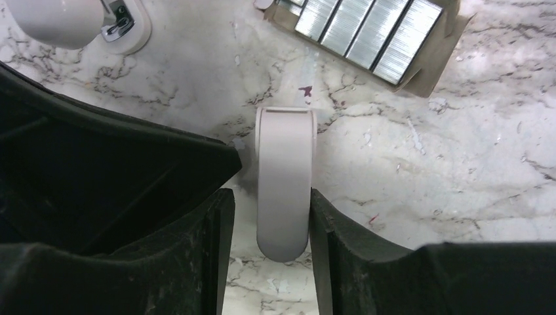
- the white oblong casing near (286, 124) grasp width: 0.02 m.
- the silver channel near (393, 68) distance from lens: 0.13 m.
- the white oblong casing near (286, 124) end-to-end length: 0.07 m.
